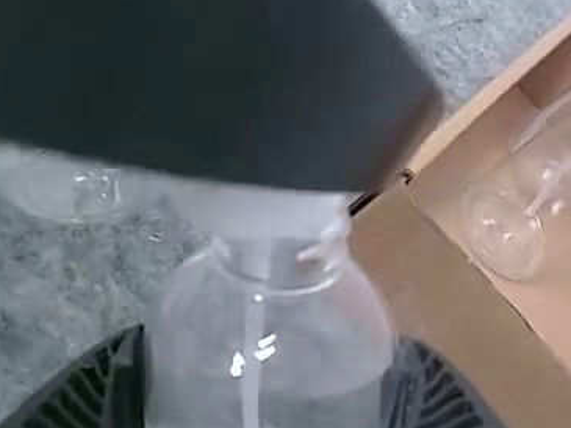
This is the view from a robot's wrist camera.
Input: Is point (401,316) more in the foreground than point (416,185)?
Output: yep
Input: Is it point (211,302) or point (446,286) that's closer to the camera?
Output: point (211,302)
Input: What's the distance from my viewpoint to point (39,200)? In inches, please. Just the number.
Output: 7.5
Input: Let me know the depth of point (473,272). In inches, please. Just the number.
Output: 7.2
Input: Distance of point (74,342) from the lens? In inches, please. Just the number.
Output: 7.0
